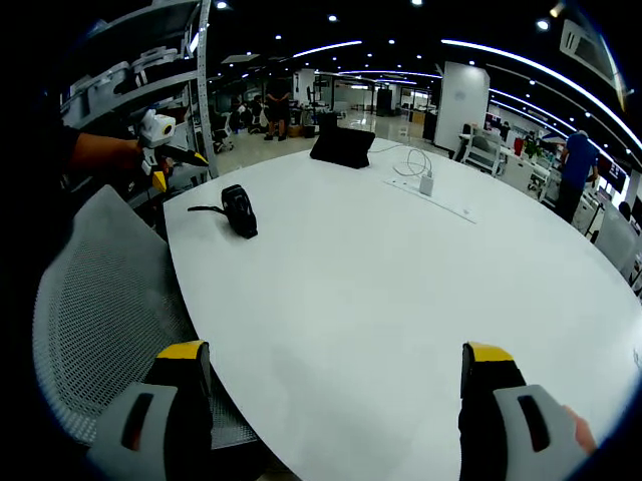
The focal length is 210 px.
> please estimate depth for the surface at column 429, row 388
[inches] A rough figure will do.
7 in
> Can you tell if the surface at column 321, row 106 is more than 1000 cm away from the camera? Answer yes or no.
no
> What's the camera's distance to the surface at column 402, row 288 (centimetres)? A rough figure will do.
30 cm
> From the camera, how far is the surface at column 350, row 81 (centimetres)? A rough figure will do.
494 cm
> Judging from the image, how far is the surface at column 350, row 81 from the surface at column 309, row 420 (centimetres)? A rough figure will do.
701 cm
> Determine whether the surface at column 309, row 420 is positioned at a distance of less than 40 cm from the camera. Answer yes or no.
yes
